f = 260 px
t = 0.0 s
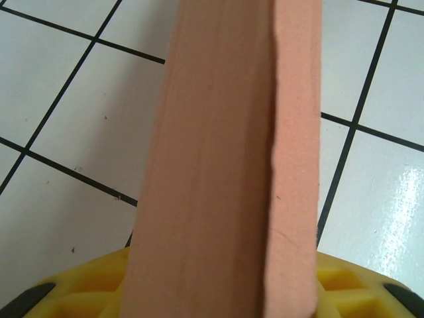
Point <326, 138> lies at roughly 16 cm from the camera.
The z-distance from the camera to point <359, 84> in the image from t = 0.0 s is 17 cm.
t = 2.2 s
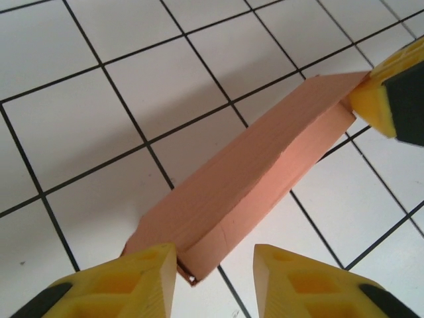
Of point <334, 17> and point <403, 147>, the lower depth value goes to point <403, 147>.
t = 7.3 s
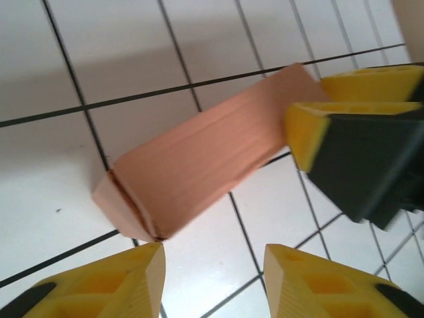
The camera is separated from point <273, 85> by 16 cm.
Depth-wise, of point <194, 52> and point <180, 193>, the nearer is point <180, 193>.
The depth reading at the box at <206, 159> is 13 cm.
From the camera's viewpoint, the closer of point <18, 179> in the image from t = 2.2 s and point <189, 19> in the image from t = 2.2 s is point <18, 179> in the image from t = 2.2 s.
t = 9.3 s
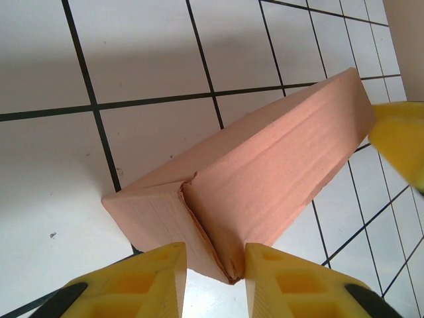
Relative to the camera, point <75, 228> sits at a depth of 15 cm.
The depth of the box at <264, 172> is 10 cm.
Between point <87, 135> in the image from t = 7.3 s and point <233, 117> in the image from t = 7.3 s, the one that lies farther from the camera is point <87, 135> in the image from t = 7.3 s.
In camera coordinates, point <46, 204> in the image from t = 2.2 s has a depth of 22 cm.
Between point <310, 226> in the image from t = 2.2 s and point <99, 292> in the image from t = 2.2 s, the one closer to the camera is point <99, 292> in the image from t = 2.2 s.
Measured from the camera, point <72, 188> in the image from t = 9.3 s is 15 cm away.
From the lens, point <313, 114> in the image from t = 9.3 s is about 13 cm away.
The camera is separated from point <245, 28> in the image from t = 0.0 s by 7 cm.
